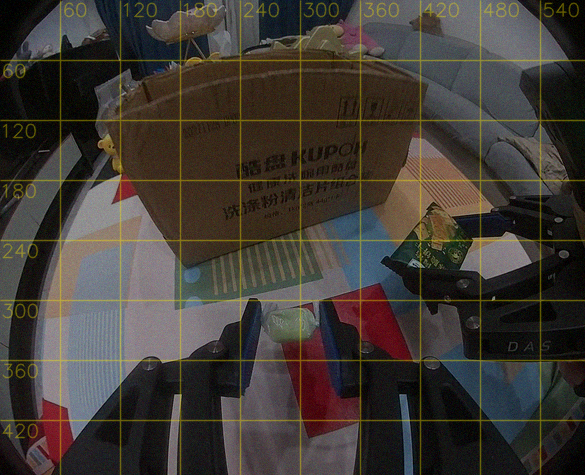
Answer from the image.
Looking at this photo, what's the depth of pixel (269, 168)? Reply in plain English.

From the lens, pixel (269, 168) is about 14.5 centimetres away.

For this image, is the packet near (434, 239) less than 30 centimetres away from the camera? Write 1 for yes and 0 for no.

1

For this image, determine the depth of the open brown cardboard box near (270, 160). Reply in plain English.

The z-distance from the camera to the open brown cardboard box near (270, 160) is 13.9 centimetres.

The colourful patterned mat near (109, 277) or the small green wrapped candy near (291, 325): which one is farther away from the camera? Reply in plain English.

Checking the colourful patterned mat near (109, 277) against the small green wrapped candy near (291, 325), the farther from the camera turns out to be the colourful patterned mat.

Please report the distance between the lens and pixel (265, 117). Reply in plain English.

The distance from the camera to pixel (265, 117) comes out to 11.2 centimetres.

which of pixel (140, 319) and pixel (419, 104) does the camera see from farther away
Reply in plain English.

For pixel (140, 319) versus pixel (419, 104), the deeper object is pixel (140, 319).

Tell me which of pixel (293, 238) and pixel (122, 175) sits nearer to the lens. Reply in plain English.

Of pixel (293, 238) and pixel (122, 175), the shallower in depth is pixel (293, 238).

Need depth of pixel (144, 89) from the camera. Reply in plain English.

Pixel (144, 89) lies at roughly 14.8 centimetres from the camera.

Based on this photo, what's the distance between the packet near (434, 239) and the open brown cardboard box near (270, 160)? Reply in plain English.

The vector from the packet near (434, 239) to the open brown cardboard box near (270, 160) has a length of 12.9 centimetres.

